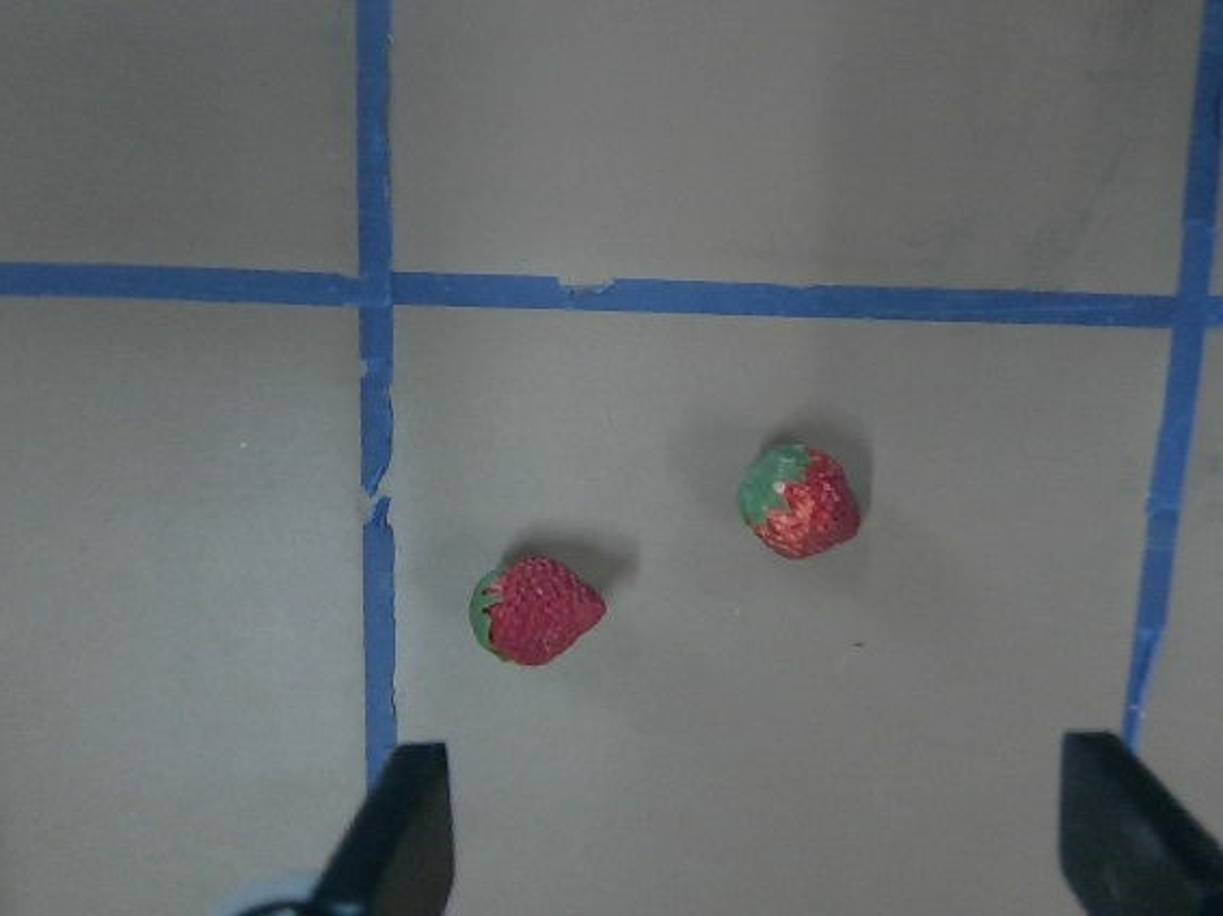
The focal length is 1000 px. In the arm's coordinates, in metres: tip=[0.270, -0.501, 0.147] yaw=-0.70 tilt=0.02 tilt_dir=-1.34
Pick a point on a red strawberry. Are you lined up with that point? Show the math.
Red strawberry: pixel (532, 608)
Going straight down, the gripper lands at: (710, 533)
Gap right in the image ~ -0.052 m
Gap up in the image ~ -0.014 m
Image right, in the arm's axes = (cos(yaw), sin(yaw)) = (cos(-0.70), sin(-0.70)) = (0.765, -0.644)
Image up, in the arm's axes = (-sin(yaw), cos(yaw)) = (0.644, 0.765)
Move = gap right * image right + gap up * image up = -0.052 * (0.765, -0.644) + (-0.014) * (0.644, 0.765) = (-0.049, 0.023) m
Goal = tip + move = (0.270, -0.501) + (-0.049, 0.023) = (0.221, -0.478) m
Length of the move = sqrt((-0.049)**2 + 0.023**2) = 0.054 m
Lined up (within 0.02 m)? 0.054 >= 0.02, so no
